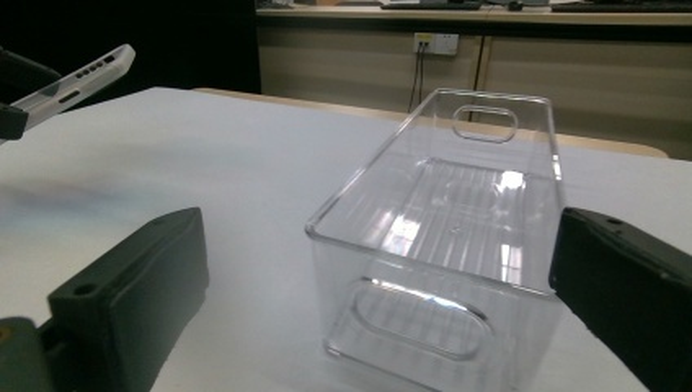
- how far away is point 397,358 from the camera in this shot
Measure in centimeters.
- 16.1 cm
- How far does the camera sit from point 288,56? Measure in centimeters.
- 168.0 cm
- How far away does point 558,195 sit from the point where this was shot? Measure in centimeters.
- 16.6 cm
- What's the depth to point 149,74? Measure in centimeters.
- 109.0 cm
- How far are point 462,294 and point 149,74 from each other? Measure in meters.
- 1.231 m
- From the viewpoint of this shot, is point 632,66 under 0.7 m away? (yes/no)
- No
